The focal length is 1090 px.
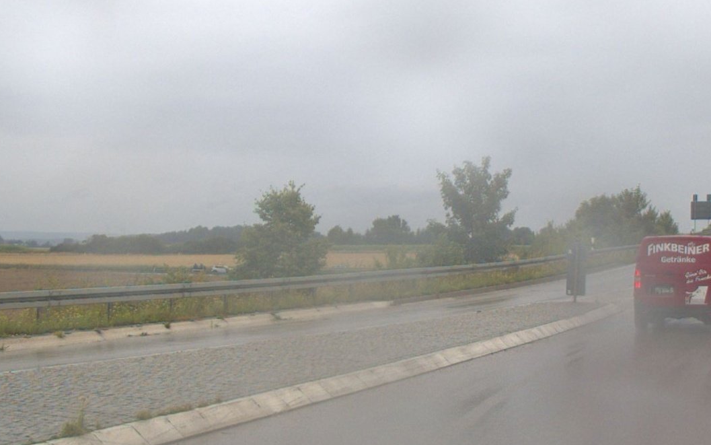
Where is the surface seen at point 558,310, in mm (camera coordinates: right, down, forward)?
(4689, 1931, 24977)

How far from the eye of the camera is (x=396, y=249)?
39731mm

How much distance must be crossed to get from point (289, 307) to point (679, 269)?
1057 centimetres

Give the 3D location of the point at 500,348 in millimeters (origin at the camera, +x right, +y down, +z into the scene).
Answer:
(2390, 1977, 17846)

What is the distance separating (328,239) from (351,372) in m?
24.6

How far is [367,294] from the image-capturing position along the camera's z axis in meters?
31.7

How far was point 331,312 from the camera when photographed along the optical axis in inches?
1118

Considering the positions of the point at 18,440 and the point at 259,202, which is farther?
the point at 259,202

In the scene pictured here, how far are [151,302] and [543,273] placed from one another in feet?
77.1

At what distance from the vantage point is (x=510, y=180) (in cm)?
5065

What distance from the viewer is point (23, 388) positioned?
11.0 metres

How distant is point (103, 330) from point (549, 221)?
5827cm

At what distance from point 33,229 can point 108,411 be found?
167 centimetres

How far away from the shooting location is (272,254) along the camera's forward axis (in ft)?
129

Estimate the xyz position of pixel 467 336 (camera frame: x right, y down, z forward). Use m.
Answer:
(1.90, 1.84, 18.29)

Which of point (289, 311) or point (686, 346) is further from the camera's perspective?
point (289, 311)

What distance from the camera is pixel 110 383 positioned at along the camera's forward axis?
11816mm

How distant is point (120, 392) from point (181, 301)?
47.2 feet

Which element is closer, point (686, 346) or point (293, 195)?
point (686, 346)

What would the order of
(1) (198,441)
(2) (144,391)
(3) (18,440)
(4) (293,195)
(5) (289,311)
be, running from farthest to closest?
(4) (293,195)
(5) (289,311)
(2) (144,391)
(1) (198,441)
(3) (18,440)

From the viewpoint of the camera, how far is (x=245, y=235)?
124 ft

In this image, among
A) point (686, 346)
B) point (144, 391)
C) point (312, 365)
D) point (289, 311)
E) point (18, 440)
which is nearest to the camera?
point (18, 440)

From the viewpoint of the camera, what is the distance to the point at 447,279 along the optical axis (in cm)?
3656
